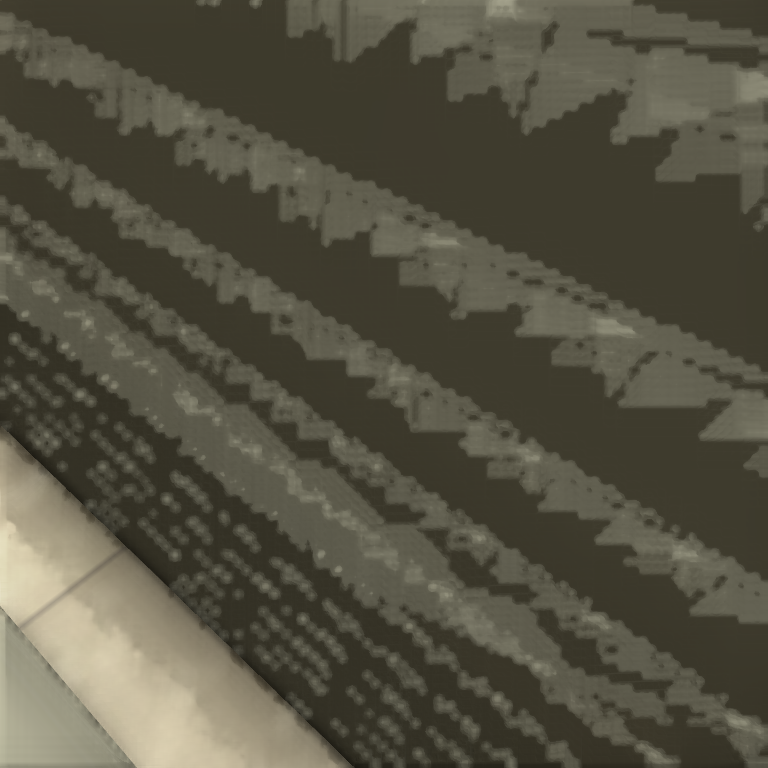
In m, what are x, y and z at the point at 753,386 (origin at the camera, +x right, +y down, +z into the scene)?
(0.054, 0.000, 0.068)

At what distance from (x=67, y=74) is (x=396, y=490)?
0.470 feet

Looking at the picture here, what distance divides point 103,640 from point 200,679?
0.246 feet

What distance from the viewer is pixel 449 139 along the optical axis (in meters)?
0.076

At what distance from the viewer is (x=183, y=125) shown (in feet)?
0.358

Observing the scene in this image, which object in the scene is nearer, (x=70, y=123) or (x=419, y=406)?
(x=419, y=406)

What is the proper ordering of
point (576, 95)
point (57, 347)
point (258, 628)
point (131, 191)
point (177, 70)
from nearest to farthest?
1. point (576, 95)
2. point (177, 70)
3. point (131, 191)
4. point (57, 347)
5. point (258, 628)

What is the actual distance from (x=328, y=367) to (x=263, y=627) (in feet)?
0.705

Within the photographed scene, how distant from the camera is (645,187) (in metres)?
0.064

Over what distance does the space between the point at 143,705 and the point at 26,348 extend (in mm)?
241

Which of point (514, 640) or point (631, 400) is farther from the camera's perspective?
point (514, 640)

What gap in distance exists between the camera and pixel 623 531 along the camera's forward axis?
3.70 inches

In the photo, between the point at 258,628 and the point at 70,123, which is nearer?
the point at 70,123

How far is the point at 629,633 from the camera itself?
10.7cm

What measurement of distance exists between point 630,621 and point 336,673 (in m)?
0.180

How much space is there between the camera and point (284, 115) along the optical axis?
0.092m

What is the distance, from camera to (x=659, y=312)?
7.1 centimetres

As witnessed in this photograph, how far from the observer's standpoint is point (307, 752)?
0.308 meters

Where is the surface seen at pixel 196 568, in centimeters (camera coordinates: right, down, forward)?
(-11.7, 11.5, 29.0)

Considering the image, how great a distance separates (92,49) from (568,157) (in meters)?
0.119

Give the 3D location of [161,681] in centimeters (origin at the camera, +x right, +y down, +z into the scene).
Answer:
(-15.3, 20.4, 32.0)

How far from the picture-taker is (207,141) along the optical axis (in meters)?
0.107

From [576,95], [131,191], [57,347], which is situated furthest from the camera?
[57,347]
